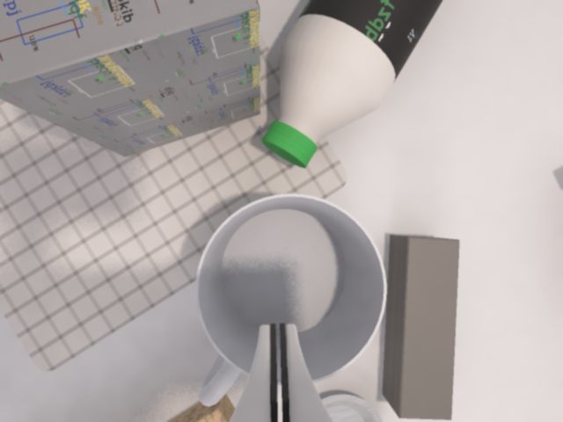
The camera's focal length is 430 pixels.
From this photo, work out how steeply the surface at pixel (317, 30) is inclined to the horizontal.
32 deg
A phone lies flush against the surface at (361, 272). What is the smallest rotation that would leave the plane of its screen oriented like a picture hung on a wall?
4 deg
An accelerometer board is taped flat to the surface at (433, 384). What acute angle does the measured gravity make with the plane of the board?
90 deg
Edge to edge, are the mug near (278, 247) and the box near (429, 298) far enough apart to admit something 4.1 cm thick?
No
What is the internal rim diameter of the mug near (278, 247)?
8.9 cm
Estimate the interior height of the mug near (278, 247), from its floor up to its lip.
7.2 cm
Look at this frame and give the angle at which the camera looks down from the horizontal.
87 deg
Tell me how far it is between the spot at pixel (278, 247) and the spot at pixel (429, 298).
9.6 cm
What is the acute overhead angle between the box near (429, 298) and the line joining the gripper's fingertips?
85 deg
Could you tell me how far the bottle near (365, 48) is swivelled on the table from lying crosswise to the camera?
59 deg
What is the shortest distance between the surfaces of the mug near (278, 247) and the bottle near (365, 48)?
2.0 cm
